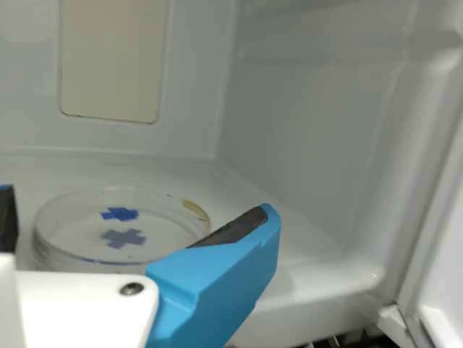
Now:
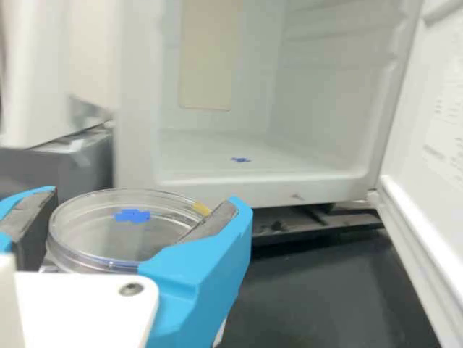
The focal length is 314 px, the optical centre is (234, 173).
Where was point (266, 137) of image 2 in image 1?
[209, 170]
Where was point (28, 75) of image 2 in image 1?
out of view
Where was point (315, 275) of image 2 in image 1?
out of view
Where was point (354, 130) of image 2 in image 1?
[355, 183]
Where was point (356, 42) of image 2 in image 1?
[366, 14]
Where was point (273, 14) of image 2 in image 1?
out of view
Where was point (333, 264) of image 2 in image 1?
out of view
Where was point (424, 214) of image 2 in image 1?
out of view
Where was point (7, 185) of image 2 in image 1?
out of view
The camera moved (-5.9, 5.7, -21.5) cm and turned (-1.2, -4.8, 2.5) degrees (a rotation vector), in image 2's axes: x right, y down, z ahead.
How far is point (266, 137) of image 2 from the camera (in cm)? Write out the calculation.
Same point in image 1: (209, 170)
Lens distortion: small
Without the rotation = (209, 170) rotated by (1.2, 4.8, -2.5) degrees = (235, 164)
Disparity in x = 235 - 266 = -31 px
Pixels from centre = 235 - 234 = 1 px
Depth = (focal length · move right - pixels from centre · move ahead) / disparity = (314 · (-5.9) - 1 · (-21.5)) / (-31) = (-1852.6 - (-21.5)) / (-31) = -1831.1 / (-31) = 59.1 cm
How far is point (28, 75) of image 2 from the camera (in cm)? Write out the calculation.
Same point in image 1: out of view, so can't triangulate
Depth ≈ 24.8 cm
